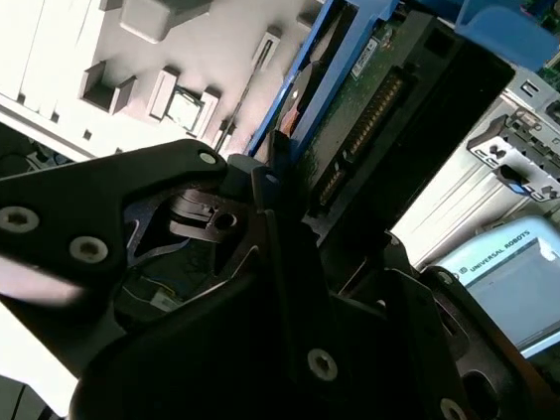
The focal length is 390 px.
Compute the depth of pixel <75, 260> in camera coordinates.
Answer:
Roughly 7 cm.
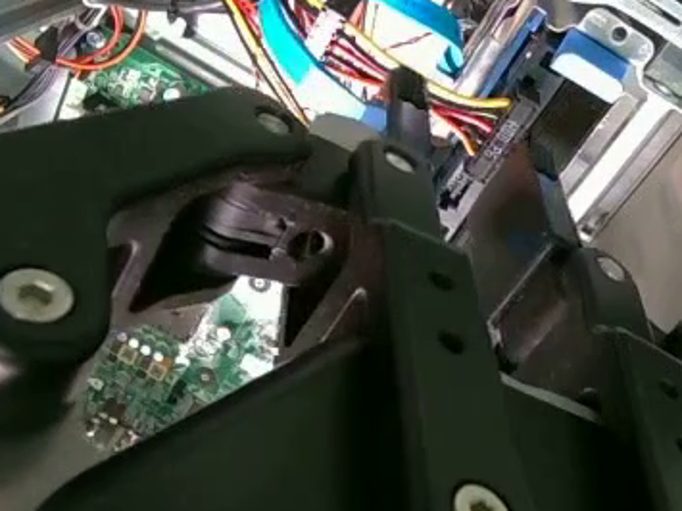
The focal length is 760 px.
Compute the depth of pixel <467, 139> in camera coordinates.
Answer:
Roughly 18 cm.
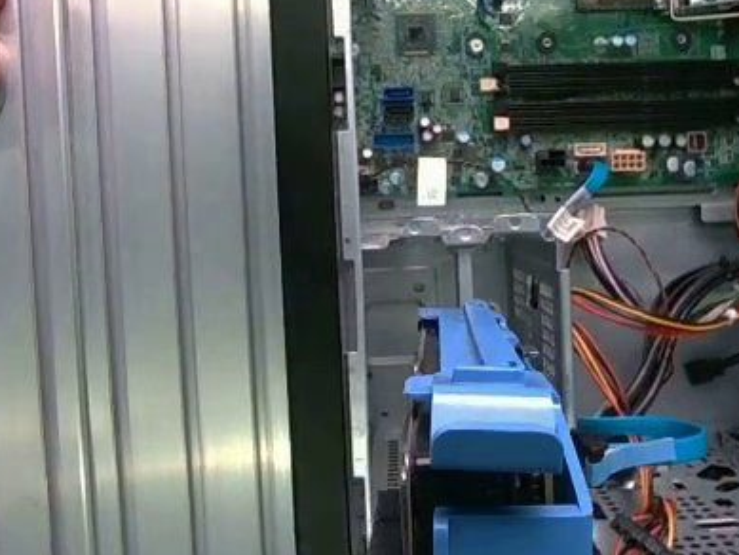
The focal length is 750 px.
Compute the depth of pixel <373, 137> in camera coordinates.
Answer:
Roughly 40 cm.
